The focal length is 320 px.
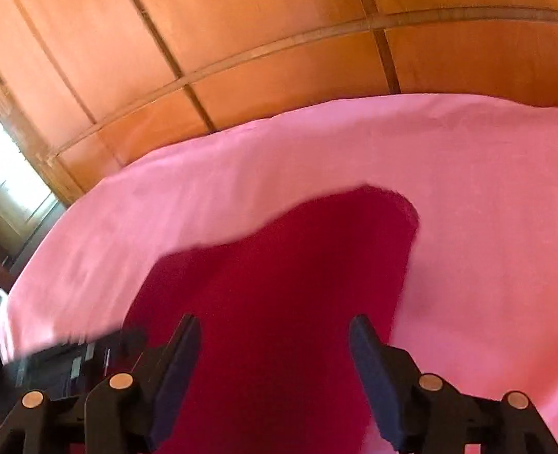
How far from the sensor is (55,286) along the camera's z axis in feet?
1.534

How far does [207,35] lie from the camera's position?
0.480 metres

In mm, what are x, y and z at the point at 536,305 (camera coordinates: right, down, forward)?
(186, 53, 168)

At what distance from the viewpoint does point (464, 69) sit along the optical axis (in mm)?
365

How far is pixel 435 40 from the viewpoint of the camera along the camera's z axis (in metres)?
0.354

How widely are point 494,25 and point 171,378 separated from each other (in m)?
0.501

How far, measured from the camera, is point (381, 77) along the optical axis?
0.437 metres

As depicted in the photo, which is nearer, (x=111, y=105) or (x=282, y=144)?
(x=282, y=144)

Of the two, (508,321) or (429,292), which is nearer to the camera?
(508,321)

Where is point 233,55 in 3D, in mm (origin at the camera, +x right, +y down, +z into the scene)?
(-78, -302, 500)

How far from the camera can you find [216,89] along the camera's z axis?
0.566 m

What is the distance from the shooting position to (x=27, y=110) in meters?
0.780

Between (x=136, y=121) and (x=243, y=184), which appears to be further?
(x=136, y=121)

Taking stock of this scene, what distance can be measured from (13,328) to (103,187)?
39.9cm

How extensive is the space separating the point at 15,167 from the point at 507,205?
4368 millimetres

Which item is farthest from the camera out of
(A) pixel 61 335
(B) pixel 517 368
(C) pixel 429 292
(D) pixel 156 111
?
(D) pixel 156 111

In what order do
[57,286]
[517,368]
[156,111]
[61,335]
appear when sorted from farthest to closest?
[156,111] > [57,286] > [61,335] > [517,368]

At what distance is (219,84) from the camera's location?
555 mm

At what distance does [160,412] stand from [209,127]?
2.106ft

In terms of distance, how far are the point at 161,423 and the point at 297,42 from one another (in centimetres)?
51.6

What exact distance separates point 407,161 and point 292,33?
0.911ft

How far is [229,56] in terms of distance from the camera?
0.503 metres

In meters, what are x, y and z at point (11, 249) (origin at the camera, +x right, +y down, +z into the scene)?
(-3.341, 0.235, 2.940)
